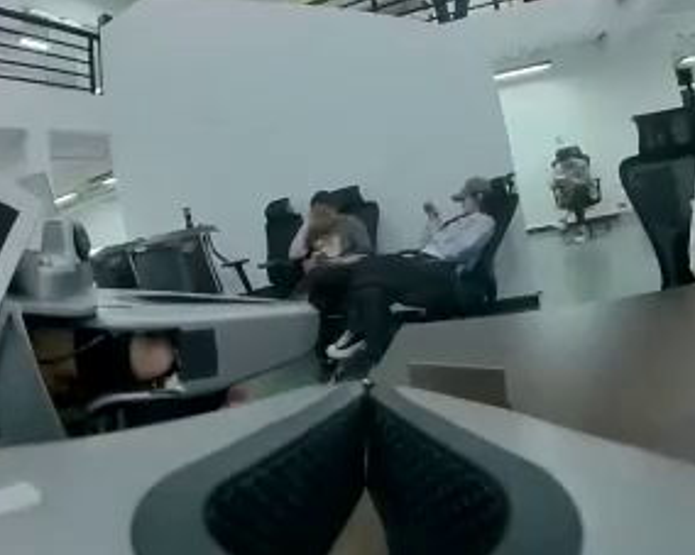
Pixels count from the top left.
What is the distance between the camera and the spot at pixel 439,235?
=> 2.15m.
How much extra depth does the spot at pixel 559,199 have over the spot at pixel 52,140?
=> 0.73m.
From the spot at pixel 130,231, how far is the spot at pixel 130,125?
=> 1.03m.
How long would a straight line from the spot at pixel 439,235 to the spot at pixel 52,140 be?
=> 3.93m.
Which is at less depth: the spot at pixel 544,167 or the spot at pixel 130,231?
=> The spot at pixel 130,231.
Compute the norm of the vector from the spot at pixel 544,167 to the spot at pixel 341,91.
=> 3.07m.
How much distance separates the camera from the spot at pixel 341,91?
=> 2.49m.
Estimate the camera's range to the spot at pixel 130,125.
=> 3.21m.
